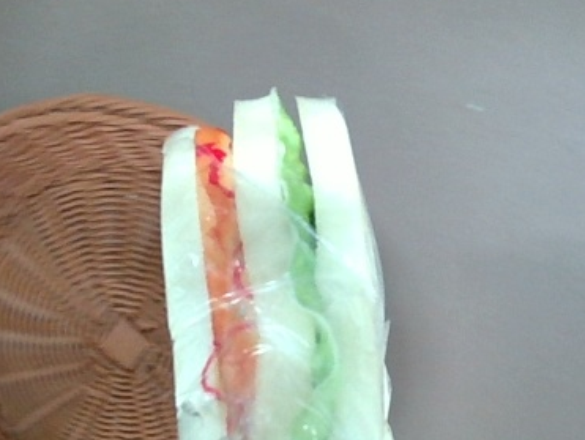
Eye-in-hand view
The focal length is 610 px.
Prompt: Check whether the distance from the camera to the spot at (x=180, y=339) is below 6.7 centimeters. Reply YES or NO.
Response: NO

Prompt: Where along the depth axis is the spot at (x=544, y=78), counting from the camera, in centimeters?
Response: Its depth is about 34.6 centimeters.

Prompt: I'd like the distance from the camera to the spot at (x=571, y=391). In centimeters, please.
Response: 35.1 centimeters from the camera.

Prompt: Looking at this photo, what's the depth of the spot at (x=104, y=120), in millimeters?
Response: It's roughly 341 millimeters from the lens.

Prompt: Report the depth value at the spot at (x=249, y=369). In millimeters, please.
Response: Its depth is about 111 millimeters.

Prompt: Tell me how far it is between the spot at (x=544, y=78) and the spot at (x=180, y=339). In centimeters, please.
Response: About 30.1 centimeters apart.

